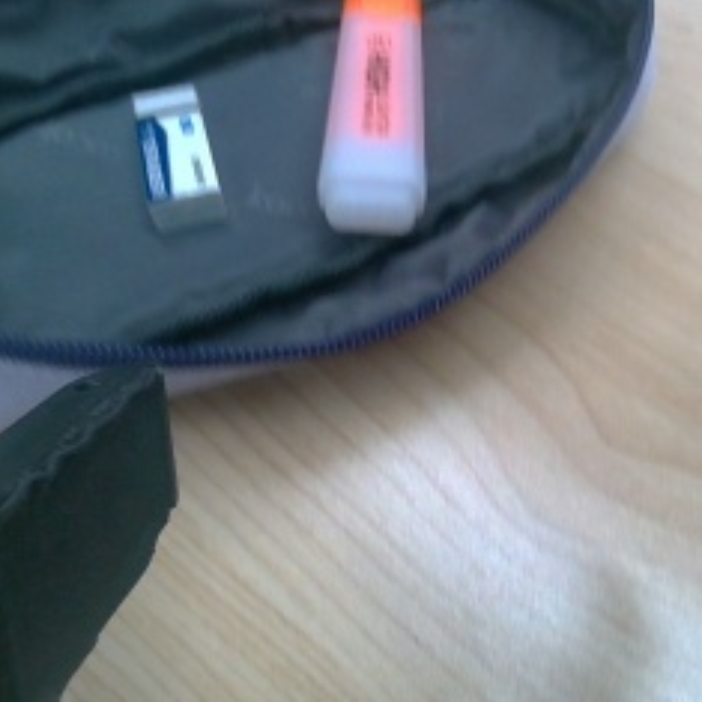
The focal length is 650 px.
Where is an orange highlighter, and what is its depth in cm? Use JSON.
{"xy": [371, 180], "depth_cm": 15.1}
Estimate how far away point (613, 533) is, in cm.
13.7
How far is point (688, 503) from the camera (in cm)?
14.2
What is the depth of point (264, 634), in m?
0.124
